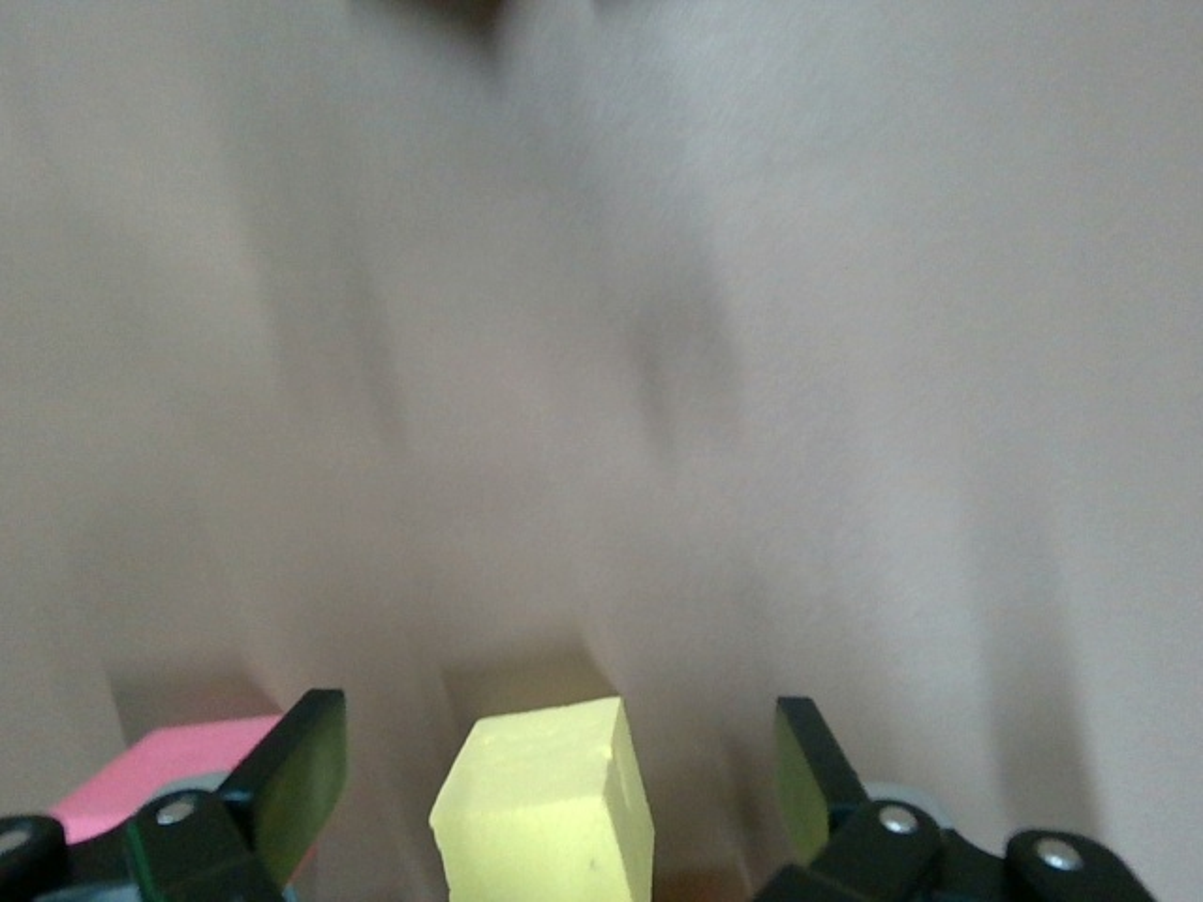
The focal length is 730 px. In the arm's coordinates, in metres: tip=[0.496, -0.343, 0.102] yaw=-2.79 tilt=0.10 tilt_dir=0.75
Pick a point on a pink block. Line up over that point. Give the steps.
Pink block: at (177, 752)
Going straight down, the gripper lands at: (607, 589)
Offset right in the picture: about -0.165 m
Offset up in the picture: about -0.062 m
Picture right, in the arm's axes = (cos(yaw), sin(yaw)) = (cos(-2.79), sin(-2.79)) = (-0.939, -0.344)
Picture up, in the arm's axes = (-sin(yaw), cos(yaw)) = (0.344, -0.939)
Move = offset right * picture right + offset up * picture up = -0.165 * (-0.939, -0.344) + (-0.062) * (0.344, -0.939) = (0.134, 0.115) m
New position = tip + move = (0.496, -0.343) + (0.134, 0.115) = (0.630, -0.228) m
Distance to move = sqrt(0.134^2 + 0.115^2) = 0.177 m
Lined up to begin with (within 0.02 m)? 0.177 >= 0.02, so no
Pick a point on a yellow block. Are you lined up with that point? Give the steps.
Yellow block: at (540, 818)
Going straight down, the gripper lands at: (607, 589)
Offset right in the picture: about -0.015 m
Offset up in the picture: about -0.053 m
Picture right, in the arm's axes = (cos(yaw), sin(yaw)) = (cos(-2.79), sin(-2.79)) = (-0.939, -0.344)
Picture up, in the arm's axes = (-sin(yaw), cos(yaw)) = (0.344, -0.939)
Move = offset right * picture right + offset up * picture up = -0.015 * (-0.939, -0.344) + (-0.053) * (0.344, -0.939) = (-0.004, 0.055) m
New position = tip + move = (0.496, -0.343) + (-0.004, 0.055) = (0.492, -0.288) m
Distance to move = sqrt((-0.004)^2 + 0.055^2) = 0.055 m
Lined up (within 0.02 m)? 0.055 >= 0.02, so no
